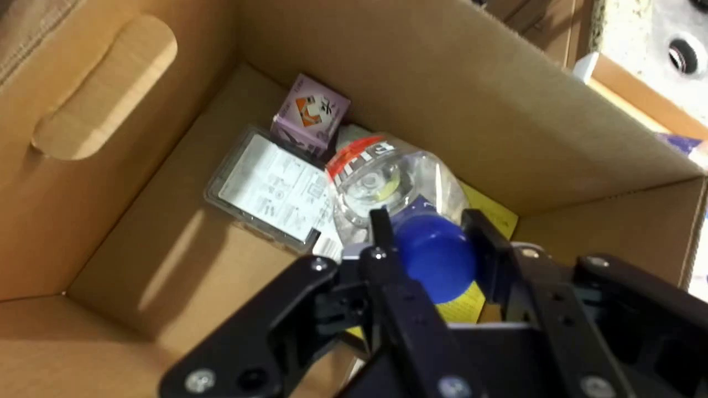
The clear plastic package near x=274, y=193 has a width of 13 cm.
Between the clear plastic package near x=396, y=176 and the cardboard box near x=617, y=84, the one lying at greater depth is the cardboard box.
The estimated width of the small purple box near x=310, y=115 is 6 cm.
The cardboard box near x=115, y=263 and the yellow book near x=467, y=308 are 37 cm apart.
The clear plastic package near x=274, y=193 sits 43 cm from the camera.
